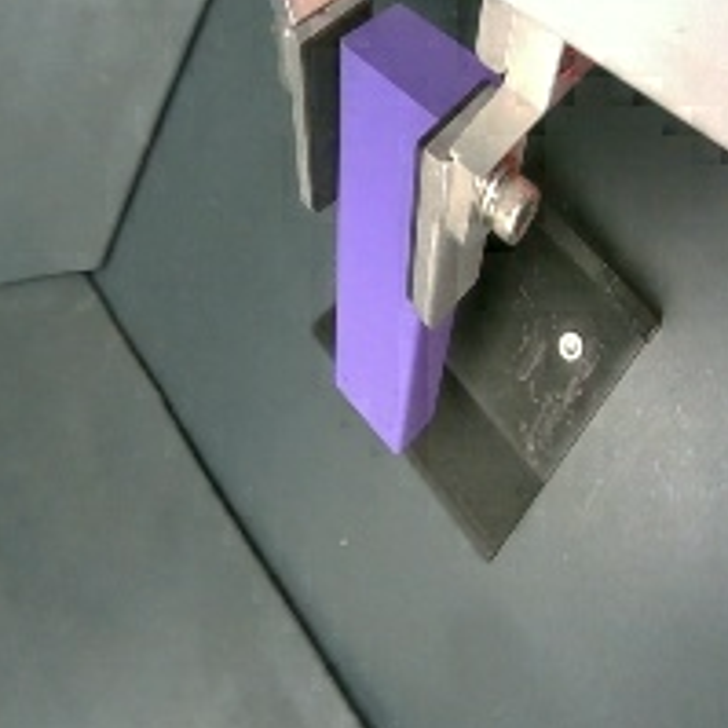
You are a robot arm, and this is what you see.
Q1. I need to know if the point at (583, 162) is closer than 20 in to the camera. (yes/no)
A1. Yes

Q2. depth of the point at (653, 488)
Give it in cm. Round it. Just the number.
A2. 25

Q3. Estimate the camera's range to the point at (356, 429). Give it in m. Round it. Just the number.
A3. 0.32

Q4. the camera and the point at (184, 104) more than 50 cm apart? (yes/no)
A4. No

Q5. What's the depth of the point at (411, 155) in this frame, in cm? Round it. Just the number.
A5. 13

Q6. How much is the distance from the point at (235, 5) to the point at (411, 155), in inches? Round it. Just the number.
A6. 11

